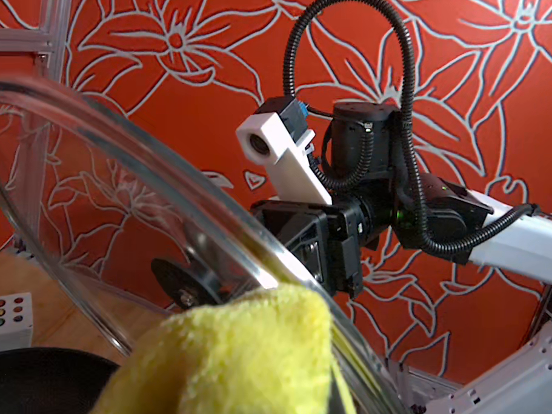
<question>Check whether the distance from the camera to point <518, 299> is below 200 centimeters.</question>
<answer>Yes</answer>
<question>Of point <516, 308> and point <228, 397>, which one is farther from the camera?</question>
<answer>Point <516, 308></answer>
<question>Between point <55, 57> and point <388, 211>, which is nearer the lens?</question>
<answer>Point <388, 211></answer>
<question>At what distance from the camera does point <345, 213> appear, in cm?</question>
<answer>Approximately 32.5 centimeters</answer>
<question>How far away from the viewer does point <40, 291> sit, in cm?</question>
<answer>Approximately 78.3 centimeters</answer>
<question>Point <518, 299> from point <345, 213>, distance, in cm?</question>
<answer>Approximately 60.1 centimeters</answer>
